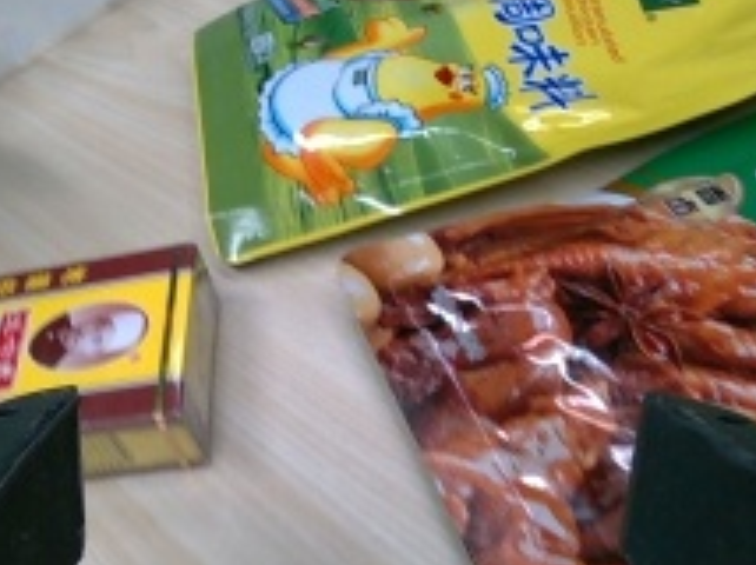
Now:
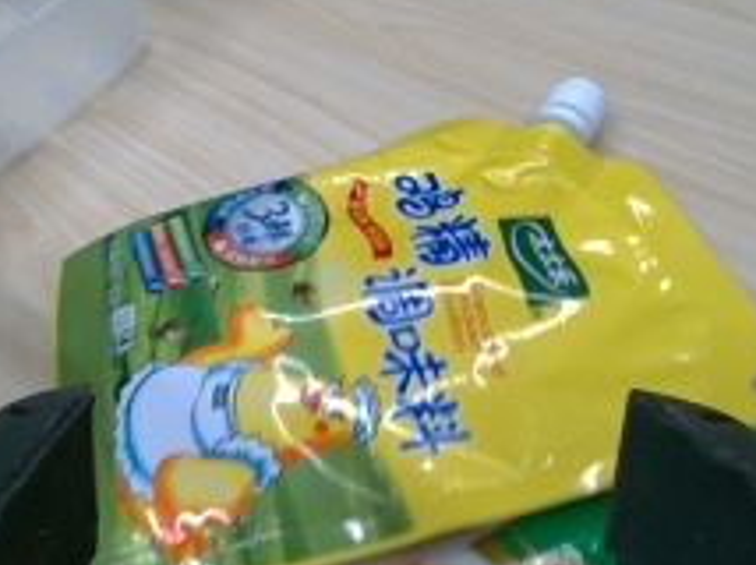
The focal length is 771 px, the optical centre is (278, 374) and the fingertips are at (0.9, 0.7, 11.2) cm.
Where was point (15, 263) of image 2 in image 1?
[145, 51]
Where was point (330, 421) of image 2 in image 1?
[463, 93]
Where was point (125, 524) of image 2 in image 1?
[270, 178]
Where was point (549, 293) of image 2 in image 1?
[662, 1]
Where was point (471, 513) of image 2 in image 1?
[603, 139]
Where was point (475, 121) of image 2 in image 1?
out of view
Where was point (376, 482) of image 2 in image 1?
[508, 136]
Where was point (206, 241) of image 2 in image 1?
out of view
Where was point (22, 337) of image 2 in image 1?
[159, 97]
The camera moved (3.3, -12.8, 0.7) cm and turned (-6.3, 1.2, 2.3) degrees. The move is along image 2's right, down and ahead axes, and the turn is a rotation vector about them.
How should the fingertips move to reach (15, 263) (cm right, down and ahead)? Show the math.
Same point in image 1: (145, 51)
Lens distortion: small
Corrected for the turn = (145, 51) rotated by (6.3, -1.2, -2.3) degrees = (105, -49)
Parallax in y = -49 - 263 = -312 px
Pixels from centre = -49 - 374 = -423 px
Depth = (focal length * move down - pixels from centre * move ahead) / parallax = (771 * (-12.8) - (-423) * 0.7) / (-312) = (-9868.8 - (-296.1)) / (-312) = -9572.7 / (-312) = 30.7 cm
Right of the camera = (x - centre x) * depth / focal length = (15 - 278) * 30.7 / 771 = -10.5 cm
Down from the camera = (y - centre y) * depth / focal length = (263 - 374) * 30.7 / 771 = -4.4 cm
Offset = (right, down, depth) - fingertips = (-10.5, -4.4, 30.7) - (0.9, 0.7, 11.2) = (-11.4, -5.1, 19.5) cm
Between the fingers? no
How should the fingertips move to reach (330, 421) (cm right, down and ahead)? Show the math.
Same point in image 1: (463, 93)
Lens distortion: small
Corrected for the turn = (463, 93) rotated by (6.3, -1.2, -2.3) degrees = (441, -13)
Parallax in y = -13 - 421 = -434 px
Pixels from centre = -13 - 374 = -387 px
Depth = (focal length * move down - pixels from centre * move ahead) / parallax = (771 * (-12.8) - (-387) * 0.7) / (-434) = (-9868.8 - (-270.9)) / (-434) = -9597.9 / (-434) = 22.1 cm
Right of the camera = (x - centre x) * depth / focal length = (330 - 278) * 22.1 / 771 = 1.5 cm
Down from the camera = (y - centre y) * depth / focal length = (421 - 374) * 22.1 / 771 = 1.3 cm
Offset = (right, down, depth) - fingertips = (1.5, 1.3, 22.1) - (0.9, 0.7, 11.2) = (0.6, 0.6, 10.9) cm
Between the fingers? no
